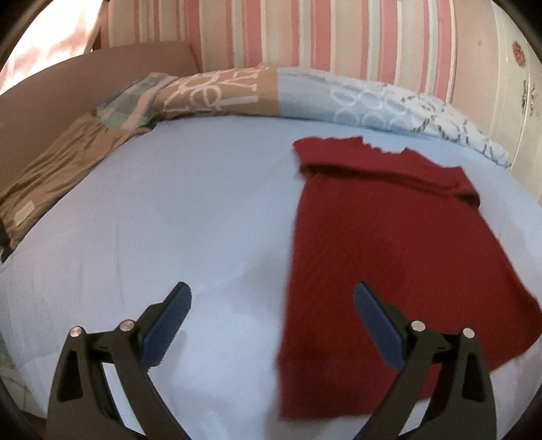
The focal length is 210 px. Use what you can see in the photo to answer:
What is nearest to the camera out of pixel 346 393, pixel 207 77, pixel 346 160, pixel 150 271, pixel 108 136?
pixel 346 393

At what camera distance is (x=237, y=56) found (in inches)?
49.83

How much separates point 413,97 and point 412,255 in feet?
3.009

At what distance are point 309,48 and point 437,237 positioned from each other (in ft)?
5.274

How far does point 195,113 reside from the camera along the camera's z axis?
0.767 meters

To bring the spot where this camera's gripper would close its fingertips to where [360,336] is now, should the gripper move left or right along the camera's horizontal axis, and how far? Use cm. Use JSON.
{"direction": "right", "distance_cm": 7.2}

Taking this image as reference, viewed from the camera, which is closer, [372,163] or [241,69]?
[372,163]

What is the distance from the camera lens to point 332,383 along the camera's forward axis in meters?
0.113

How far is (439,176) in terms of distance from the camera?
0.362 metres

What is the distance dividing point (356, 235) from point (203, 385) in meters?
0.230

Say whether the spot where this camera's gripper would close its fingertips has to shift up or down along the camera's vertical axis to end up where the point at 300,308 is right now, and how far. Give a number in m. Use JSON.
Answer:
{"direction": "down", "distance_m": 0.040}

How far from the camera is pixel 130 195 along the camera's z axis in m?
0.339

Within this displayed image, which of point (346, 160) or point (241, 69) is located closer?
point (346, 160)

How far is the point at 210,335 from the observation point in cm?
16.2

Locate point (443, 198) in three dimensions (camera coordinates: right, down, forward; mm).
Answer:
(340, -48, 308)

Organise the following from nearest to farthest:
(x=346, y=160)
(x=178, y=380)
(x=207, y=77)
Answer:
(x=178, y=380) < (x=346, y=160) < (x=207, y=77)

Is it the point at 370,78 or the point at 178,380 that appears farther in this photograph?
the point at 370,78

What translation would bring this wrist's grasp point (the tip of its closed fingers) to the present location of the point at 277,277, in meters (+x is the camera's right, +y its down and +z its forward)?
(0.007, 0.022, 0.081)

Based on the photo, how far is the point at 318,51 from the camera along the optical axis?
1148 millimetres

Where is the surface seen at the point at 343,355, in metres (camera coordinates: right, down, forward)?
(0.055, 0.101, 0.128)

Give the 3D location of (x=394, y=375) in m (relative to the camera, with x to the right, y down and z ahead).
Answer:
(0.093, 0.116, 0.105)

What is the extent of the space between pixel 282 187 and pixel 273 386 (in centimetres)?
28.3

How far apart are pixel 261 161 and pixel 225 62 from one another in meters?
1.533

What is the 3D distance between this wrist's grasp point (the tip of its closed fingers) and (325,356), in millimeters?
79

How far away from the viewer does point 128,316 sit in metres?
0.165

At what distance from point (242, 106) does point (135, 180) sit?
19.02 inches

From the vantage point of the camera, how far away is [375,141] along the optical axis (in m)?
0.527
